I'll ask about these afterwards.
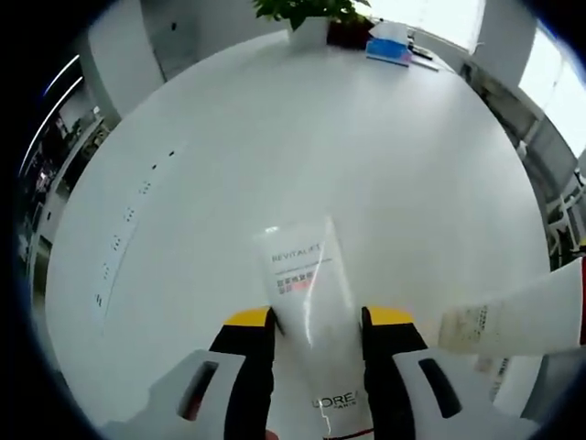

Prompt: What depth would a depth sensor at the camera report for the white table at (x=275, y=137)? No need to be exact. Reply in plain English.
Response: Its depth is about 0.20 m.

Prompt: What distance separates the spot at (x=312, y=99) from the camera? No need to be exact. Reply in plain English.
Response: Roughly 0.24 m.

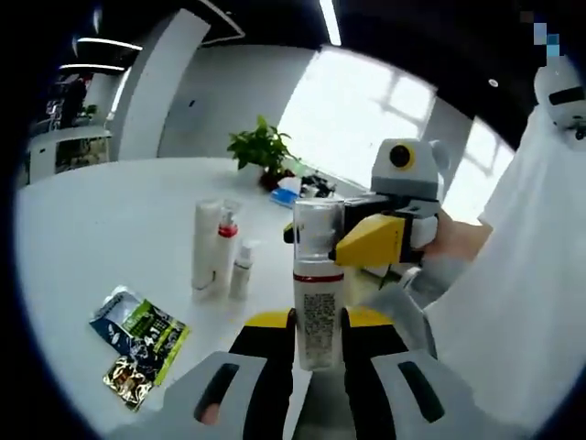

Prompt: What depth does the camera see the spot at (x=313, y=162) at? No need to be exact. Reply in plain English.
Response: Around 2.27 m.

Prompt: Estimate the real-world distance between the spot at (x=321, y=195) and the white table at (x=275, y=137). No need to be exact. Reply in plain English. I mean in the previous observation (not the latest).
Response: Around 0.10 m, point to point.

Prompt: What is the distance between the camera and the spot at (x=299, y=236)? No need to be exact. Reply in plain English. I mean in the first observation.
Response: I'd estimate 0.14 m.

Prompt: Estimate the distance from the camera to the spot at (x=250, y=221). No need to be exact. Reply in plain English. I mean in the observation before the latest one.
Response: 0.15 m or so.

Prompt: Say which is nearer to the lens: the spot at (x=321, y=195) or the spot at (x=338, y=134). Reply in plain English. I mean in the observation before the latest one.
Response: The spot at (x=321, y=195) is closer.

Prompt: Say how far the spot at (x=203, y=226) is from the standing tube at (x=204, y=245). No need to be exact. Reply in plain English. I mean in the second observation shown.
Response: Estimated: 0.03 m.

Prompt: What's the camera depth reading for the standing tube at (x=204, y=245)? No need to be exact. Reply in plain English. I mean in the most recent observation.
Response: Estimated at 0.24 m.

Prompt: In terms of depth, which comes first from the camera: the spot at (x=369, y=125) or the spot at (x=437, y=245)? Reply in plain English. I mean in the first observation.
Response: The spot at (x=437, y=245).

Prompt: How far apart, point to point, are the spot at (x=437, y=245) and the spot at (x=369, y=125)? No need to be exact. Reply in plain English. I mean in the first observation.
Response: Best guess: 0.16 m.

